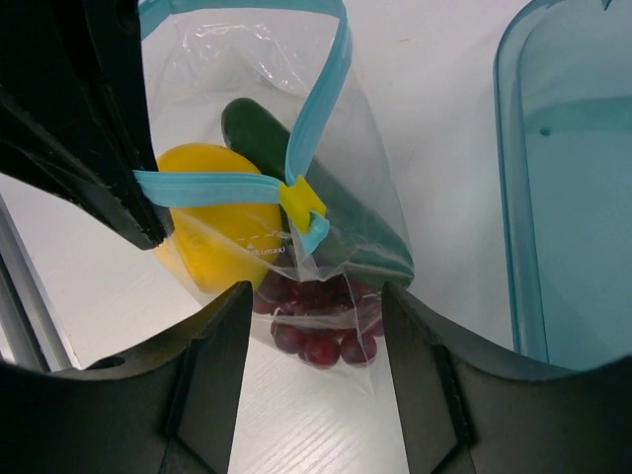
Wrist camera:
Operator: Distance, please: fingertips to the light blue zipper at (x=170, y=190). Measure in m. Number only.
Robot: 0.064
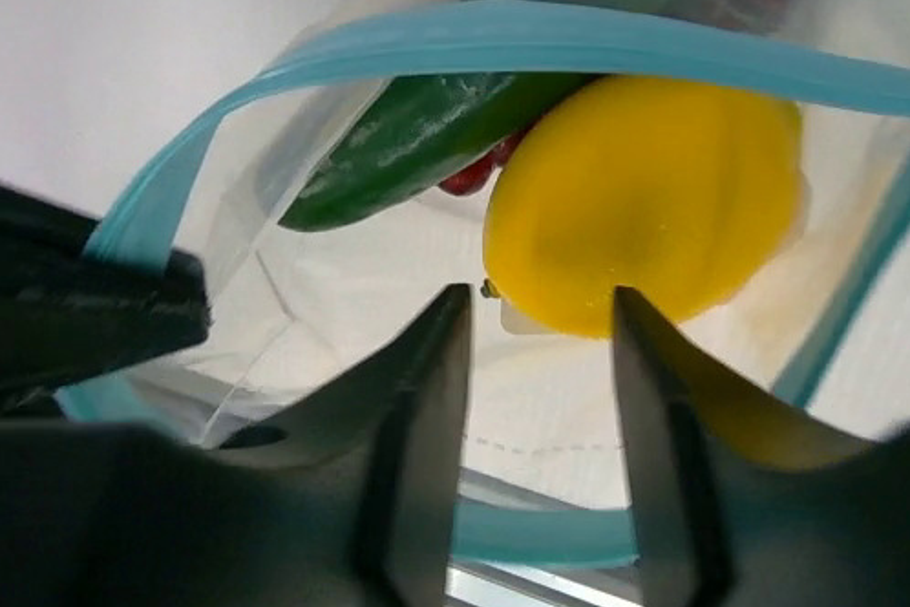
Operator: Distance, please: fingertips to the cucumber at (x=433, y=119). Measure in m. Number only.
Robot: 0.057
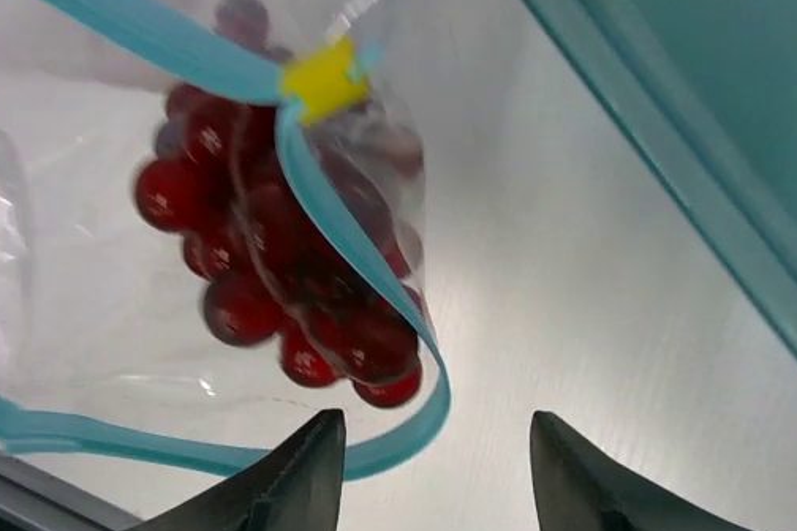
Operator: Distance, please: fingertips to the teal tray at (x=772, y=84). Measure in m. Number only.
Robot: 0.207
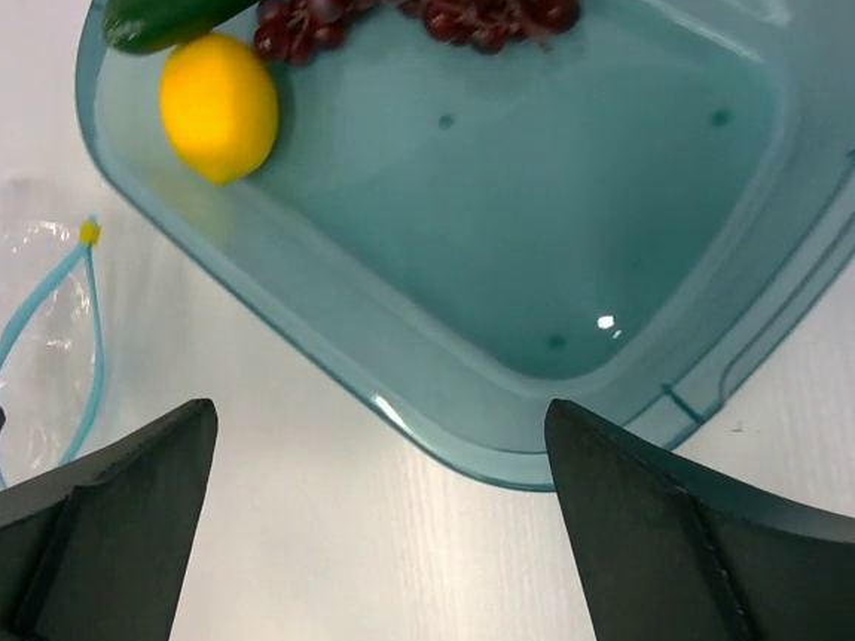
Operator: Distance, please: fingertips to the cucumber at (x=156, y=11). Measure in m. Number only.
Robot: 0.269
